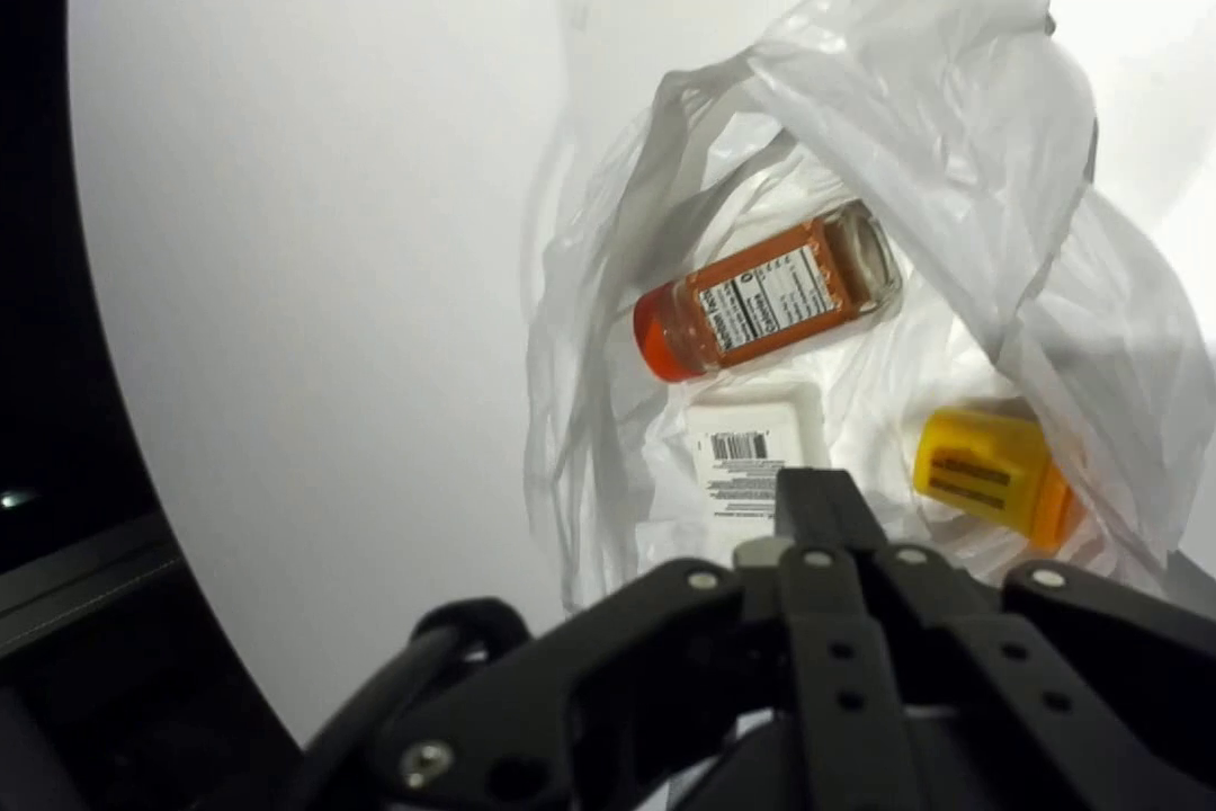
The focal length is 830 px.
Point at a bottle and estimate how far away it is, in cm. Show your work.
Location: (806, 279)
Opposite edges: (743, 250), (784, 345)
Size in the image = √((784 − 743)² + (345 − 250)²) = 103 px
Actual size ≈ 4.2 cm
Depth = focal length × actual size ÷ size in the image = 830 × 4.2 ÷ 103 = 33.8 cm
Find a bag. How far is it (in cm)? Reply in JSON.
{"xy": [906, 105], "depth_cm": 25.5}
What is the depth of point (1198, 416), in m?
0.310
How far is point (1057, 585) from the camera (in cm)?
11.8
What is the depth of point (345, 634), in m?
0.636
